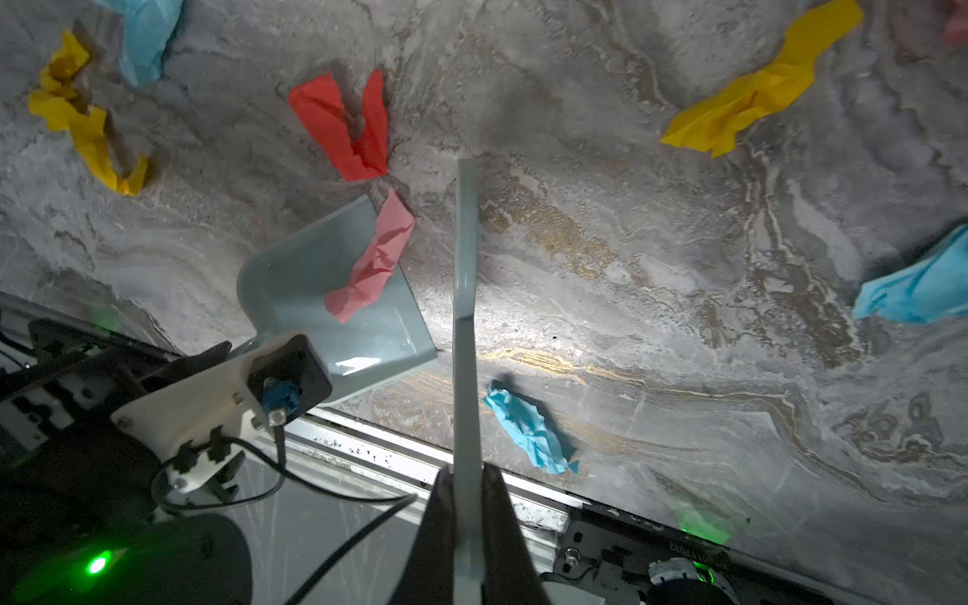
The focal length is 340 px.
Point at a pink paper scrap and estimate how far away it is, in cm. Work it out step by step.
Pixel: (377, 262)
Opposite edges: (338, 320), (406, 208)
Apparent size = sqrt((406 - 338)^2 + (320 - 208)^2) = 131 px
Real size: about 10.7 cm
Depth = focal length * real size / apparent size = 340 * 10.7 / 131 = 27.8 cm
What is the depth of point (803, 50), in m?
0.167
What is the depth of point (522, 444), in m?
0.270
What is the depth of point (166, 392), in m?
0.170
